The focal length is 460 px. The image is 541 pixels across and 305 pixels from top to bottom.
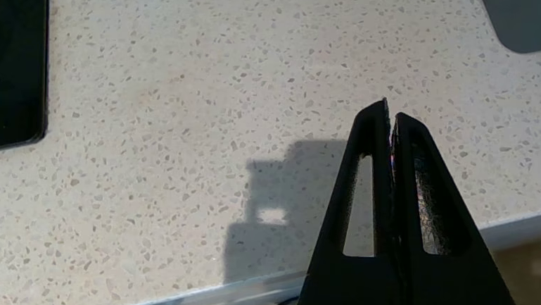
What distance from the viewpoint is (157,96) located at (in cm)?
29.4

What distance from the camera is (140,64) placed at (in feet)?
0.996

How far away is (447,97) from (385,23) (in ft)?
0.214

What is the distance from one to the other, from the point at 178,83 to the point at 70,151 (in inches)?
2.89

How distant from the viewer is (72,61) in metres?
0.311

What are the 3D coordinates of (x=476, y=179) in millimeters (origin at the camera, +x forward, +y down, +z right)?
(247, 16, 117)

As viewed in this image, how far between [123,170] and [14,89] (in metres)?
0.091

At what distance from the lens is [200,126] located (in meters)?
0.283

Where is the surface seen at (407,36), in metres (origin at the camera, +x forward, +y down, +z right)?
(0.285, -0.075, 0.089)

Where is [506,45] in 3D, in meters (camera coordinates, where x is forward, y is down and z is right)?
(0.273, -0.069, 0.152)

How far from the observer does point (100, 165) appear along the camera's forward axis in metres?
0.283

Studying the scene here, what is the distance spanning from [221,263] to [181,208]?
3.9 cm

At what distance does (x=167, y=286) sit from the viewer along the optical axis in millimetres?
253

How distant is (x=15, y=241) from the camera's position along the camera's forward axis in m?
0.274

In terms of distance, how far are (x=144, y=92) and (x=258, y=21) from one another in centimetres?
8.5

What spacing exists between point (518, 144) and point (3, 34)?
0.333 m

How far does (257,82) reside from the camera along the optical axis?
0.288 m

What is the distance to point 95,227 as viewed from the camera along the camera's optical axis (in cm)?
27.0
